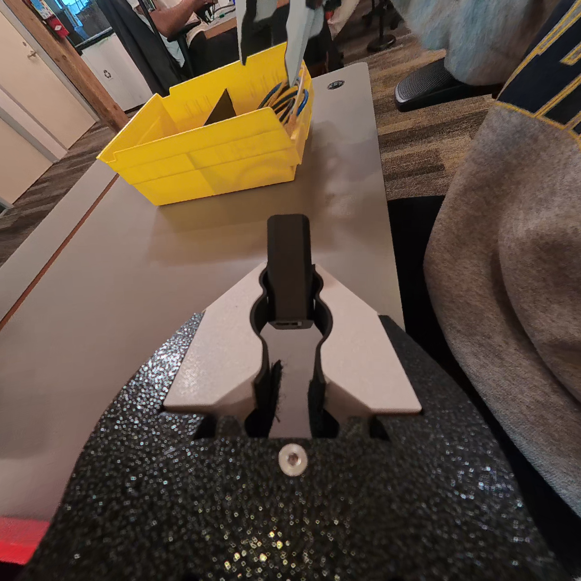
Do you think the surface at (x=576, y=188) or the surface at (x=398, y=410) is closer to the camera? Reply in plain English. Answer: The surface at (x=398, y=410).
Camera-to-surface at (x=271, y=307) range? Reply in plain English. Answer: 0.109 m, roughly.
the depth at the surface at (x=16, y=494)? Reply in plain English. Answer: 0.226 m from the camera.
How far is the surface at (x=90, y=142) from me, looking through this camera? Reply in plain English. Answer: It's 3.491 m away.
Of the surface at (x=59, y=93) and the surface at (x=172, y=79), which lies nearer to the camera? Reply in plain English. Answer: The surface at (x=172, y=79) is closer to the camera.
